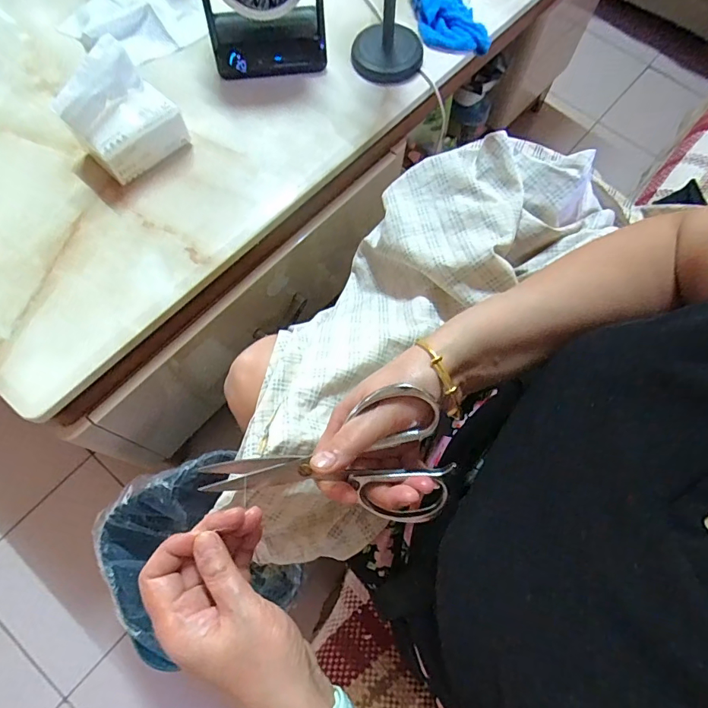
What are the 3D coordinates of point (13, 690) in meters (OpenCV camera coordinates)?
(-0.594, 0.589, 0.759)

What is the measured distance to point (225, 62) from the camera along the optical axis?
691 millimetres

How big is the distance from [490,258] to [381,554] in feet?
0.997

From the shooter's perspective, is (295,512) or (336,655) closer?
(295,512)

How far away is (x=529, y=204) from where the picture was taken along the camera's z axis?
48.1 centimetres

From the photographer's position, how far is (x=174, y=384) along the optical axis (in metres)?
0.933

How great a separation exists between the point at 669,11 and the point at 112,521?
6.574 ft

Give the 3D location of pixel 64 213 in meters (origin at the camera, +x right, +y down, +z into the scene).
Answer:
(-0.378, -0.181, 0.606)

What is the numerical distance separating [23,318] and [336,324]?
38.2cm

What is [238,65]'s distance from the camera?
69.0 cm

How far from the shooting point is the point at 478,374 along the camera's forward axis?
0.335 m

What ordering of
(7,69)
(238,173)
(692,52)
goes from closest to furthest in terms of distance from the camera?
1. (238,173)
2. (7,69)
3. (692,52)

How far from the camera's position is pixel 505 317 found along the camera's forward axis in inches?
13.05

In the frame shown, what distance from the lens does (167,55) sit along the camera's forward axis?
0.733 m

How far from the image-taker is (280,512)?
1.264 feet

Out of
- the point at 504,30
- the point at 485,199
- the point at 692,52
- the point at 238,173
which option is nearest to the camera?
the point at 485,199

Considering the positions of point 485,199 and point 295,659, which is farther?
point 485,199

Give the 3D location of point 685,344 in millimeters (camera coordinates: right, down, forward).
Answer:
(184, -5, 250)

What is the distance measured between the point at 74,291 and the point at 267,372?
0.295m

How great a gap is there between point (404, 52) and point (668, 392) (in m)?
0.680

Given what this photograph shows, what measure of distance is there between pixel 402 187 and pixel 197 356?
60.5 cm

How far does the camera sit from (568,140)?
141.3 cm

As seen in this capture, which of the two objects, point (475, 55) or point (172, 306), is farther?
point (475, 55)
